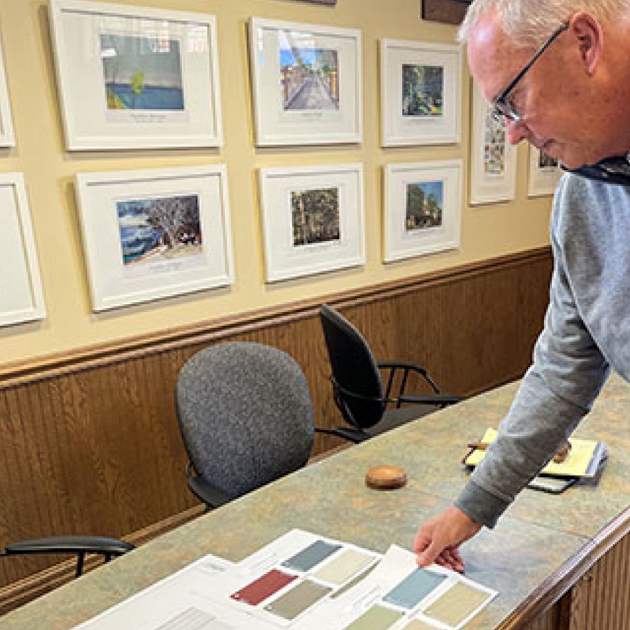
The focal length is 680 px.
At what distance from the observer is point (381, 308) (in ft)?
11.1

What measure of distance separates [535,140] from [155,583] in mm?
941

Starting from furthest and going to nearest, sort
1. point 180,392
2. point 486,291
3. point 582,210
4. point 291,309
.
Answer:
point 486,291
point 291,309
point 180,392
point 582,210

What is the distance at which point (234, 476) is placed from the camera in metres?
1.93

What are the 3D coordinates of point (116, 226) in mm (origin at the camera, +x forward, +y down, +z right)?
(2398, -305, -684)

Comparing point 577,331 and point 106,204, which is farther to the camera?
point 106,204

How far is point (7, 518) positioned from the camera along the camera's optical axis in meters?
2.28

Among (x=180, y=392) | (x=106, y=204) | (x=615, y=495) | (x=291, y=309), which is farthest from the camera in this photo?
(x=291, y=309)

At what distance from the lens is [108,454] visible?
2.49 metres

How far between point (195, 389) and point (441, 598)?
1.05 meters

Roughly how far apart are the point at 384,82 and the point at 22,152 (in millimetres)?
1695

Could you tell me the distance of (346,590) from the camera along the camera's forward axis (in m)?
1.12

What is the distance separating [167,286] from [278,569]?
5.12ft

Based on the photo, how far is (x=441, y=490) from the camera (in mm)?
1439

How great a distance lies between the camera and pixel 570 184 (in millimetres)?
1034

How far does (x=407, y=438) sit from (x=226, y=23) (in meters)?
1.74

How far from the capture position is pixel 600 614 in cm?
141

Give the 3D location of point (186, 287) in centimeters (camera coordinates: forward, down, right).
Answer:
(262, -10, -49)

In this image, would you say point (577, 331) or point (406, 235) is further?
point (406, 235)

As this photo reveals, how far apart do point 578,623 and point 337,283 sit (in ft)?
6.77

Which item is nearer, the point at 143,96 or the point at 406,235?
the point at 143,96

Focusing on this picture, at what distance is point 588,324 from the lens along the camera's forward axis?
104cm

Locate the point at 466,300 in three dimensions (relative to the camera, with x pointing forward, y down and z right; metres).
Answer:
(3.87, -0.08, 0.86)
